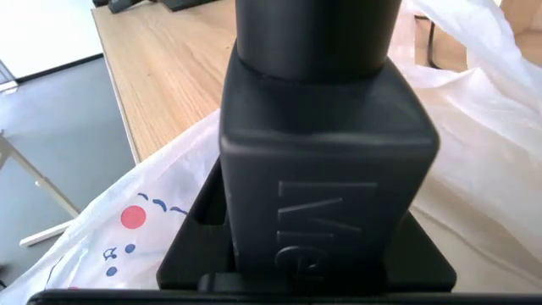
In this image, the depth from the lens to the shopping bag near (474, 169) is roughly 19.7 centimetres.
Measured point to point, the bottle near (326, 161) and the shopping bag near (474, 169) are 20.2 centimetres apart.
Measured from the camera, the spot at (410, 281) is 6.7 centimetres away.
